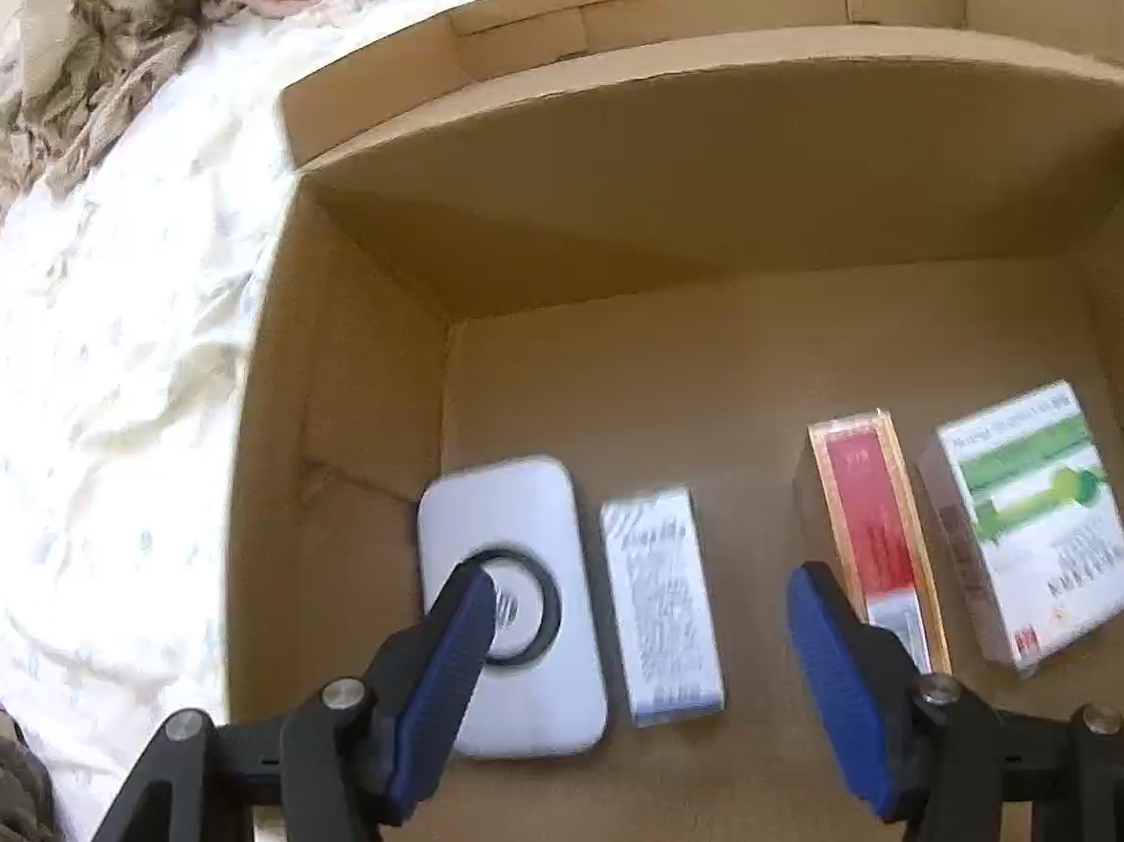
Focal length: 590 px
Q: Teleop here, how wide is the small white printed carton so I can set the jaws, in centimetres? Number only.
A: 2.9
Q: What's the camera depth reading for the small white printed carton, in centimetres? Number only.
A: 17.2
